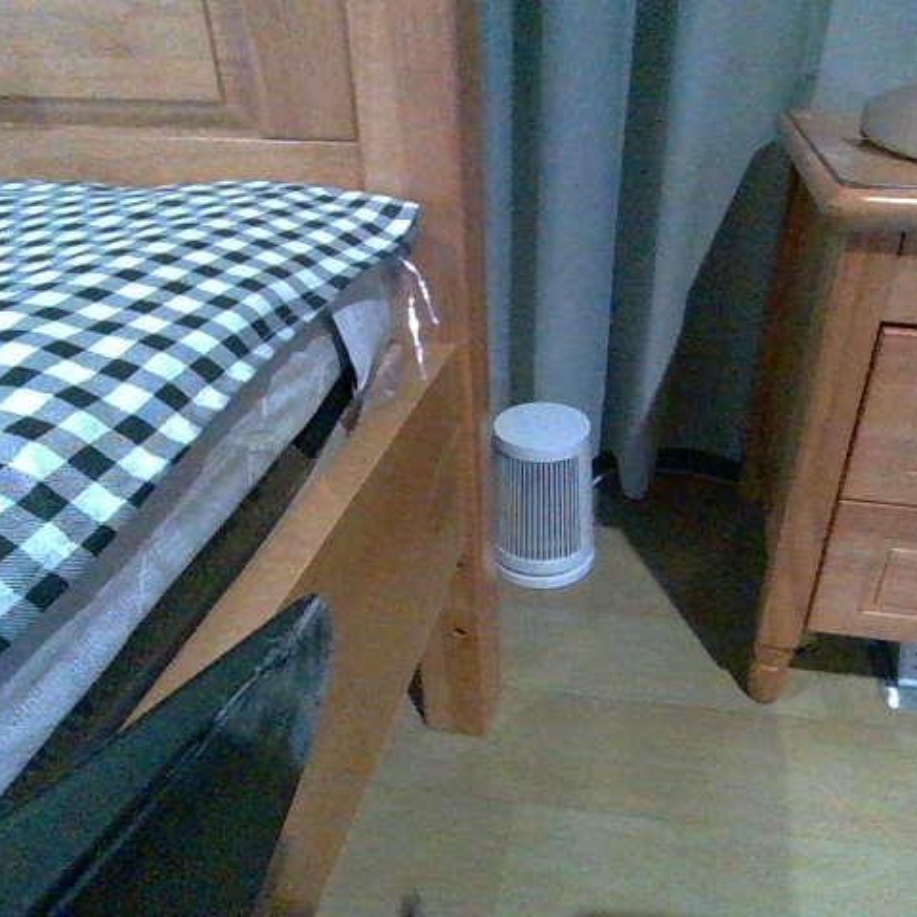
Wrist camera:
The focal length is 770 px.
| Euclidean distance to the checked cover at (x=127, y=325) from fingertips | 9.1 in |
